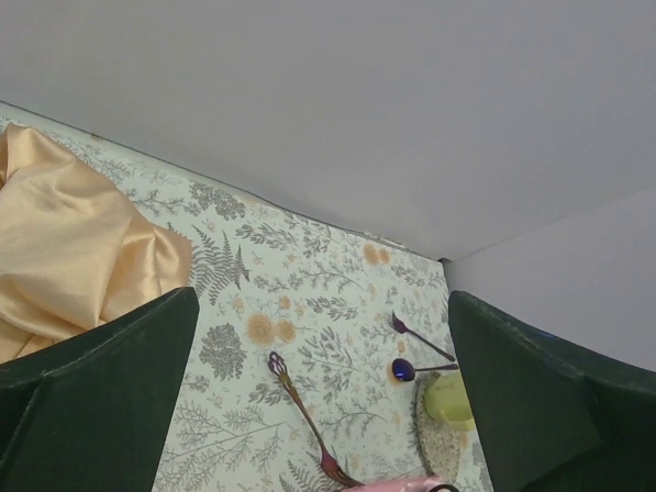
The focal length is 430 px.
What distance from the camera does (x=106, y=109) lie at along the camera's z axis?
1.441ft

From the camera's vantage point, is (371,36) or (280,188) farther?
(280,188)

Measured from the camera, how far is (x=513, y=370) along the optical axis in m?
0.099

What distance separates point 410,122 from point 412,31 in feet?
0.429

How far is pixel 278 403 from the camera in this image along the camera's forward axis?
1.641 feet

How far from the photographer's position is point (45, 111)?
0.427 meters

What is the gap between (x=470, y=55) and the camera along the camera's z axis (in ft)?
1.414

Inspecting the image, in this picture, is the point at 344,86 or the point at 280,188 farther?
the point at 280,188

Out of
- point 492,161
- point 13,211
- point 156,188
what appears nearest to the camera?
point 13,211

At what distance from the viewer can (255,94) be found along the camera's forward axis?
448mm

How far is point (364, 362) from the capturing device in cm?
63.5

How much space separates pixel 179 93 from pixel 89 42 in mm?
89

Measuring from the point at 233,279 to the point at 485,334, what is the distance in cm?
43.3

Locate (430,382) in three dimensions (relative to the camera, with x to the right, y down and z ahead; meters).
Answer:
(0.168, 0.225, 0.706)

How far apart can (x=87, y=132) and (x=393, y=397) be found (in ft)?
1.776

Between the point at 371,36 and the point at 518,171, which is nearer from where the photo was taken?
the point at 371,36

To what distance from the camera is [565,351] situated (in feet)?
0.299

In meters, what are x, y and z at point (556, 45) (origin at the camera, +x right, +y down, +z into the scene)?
(0.230, -0.202, 0.431)

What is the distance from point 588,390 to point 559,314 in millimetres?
829

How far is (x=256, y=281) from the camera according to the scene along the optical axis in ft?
1.790

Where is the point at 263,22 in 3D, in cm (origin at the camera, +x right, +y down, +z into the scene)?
(-5.6, -19.4, 37.2)

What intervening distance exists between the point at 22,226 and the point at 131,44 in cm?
18.2

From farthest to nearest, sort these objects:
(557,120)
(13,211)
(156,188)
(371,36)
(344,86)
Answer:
(557,120) > (156,188) > (344,86) > (371,36) > (13,211)
